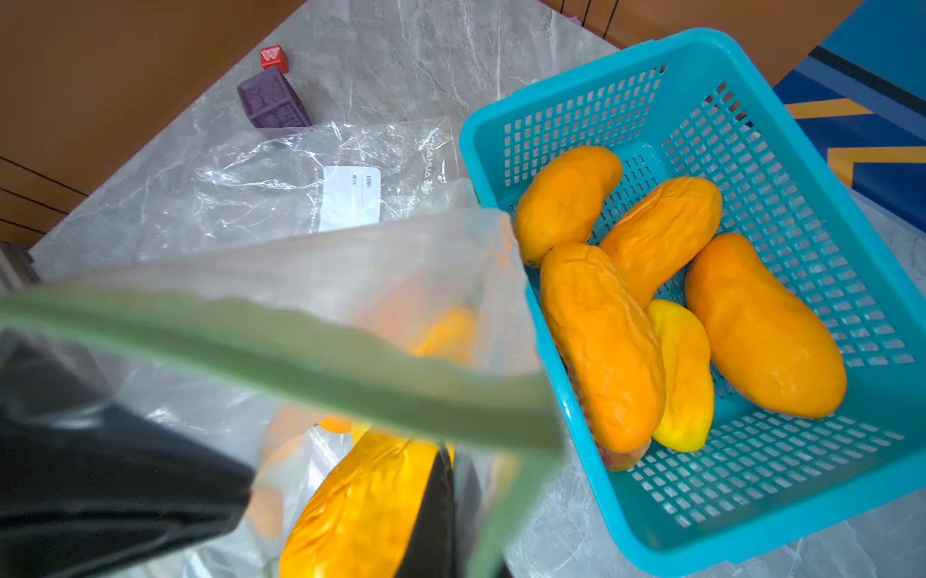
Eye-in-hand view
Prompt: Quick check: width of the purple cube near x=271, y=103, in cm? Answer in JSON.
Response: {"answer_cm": 6.0}

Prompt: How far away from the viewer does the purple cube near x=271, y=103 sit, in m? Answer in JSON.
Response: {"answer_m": 0.381}

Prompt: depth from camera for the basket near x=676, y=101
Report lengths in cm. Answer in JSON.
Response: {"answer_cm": 33.2}

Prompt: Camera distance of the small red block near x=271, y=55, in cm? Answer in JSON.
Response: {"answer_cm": 44.1}

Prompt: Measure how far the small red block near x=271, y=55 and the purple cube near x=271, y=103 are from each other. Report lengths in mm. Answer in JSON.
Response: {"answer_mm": 115}

